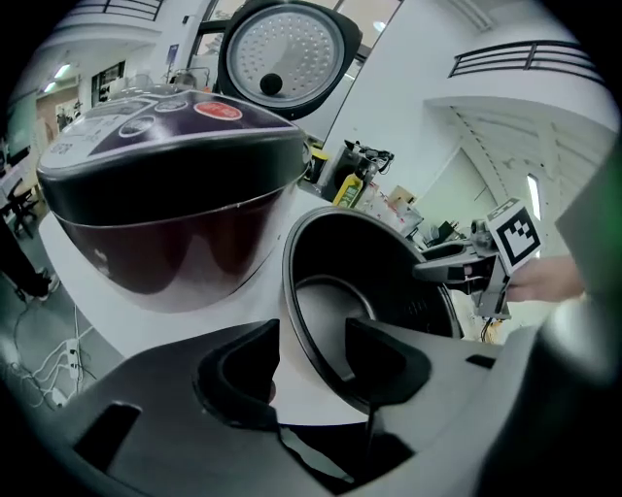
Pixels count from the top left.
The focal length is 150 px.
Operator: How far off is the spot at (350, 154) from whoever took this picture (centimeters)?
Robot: Along the camera's viewing axis, the spot at (350, 154) is 182.0 centimeters out.
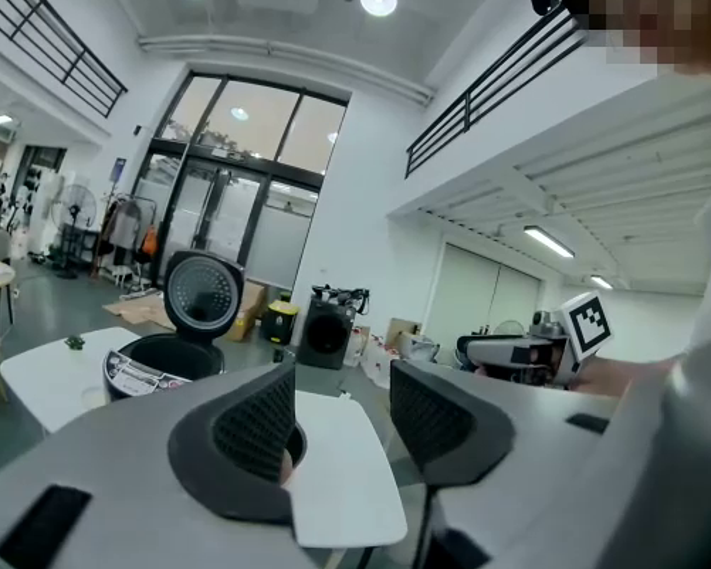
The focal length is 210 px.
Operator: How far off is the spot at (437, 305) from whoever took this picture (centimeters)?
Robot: Along the camera's viewing axis, the spot at (437, 305) is 386.2 centimeters out.
